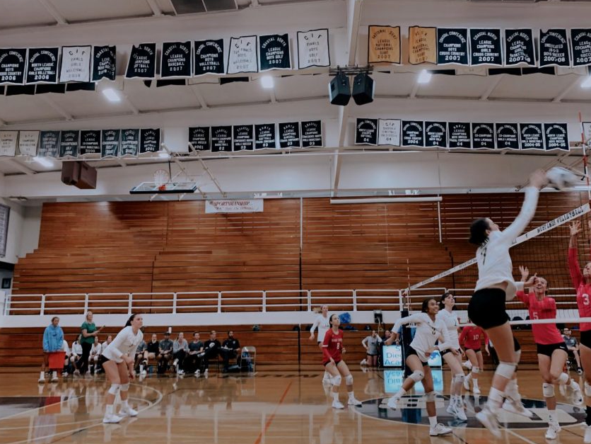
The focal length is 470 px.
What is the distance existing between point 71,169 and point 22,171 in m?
4.56

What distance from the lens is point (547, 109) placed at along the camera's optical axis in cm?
1683

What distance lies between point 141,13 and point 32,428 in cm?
1027

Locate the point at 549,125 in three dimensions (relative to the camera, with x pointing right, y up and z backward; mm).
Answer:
(8774, 3320, -16037)

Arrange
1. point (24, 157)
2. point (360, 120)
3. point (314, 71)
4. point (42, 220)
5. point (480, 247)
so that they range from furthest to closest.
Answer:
point (42, 220) → point (24, 157) → point (360, 120) → point (314, 71) → point (480, 247)

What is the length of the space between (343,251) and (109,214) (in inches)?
445

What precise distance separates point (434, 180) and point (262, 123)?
778cm

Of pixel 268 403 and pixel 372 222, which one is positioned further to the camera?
pixel 372 222

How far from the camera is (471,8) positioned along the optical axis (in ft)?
40.3

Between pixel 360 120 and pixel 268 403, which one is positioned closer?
pixel 268 403

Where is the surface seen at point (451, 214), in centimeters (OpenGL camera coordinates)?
(718, 36, -2143)

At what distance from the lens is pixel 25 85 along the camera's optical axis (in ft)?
39.7

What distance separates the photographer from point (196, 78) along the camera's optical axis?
1232cm

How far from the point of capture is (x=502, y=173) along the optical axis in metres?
19.9

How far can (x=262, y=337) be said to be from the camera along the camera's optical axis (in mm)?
18377

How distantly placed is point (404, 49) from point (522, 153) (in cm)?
1119

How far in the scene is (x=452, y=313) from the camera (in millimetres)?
8356

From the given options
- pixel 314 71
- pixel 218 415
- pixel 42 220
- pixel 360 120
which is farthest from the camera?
pixel 42 220

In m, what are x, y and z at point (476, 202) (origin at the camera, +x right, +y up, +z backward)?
(8.34, 0.92, -21.48)

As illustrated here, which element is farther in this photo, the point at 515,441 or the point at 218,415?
the point at 218,415

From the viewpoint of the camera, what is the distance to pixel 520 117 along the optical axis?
17041mm

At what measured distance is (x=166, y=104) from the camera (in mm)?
16920

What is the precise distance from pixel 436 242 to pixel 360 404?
535 inches
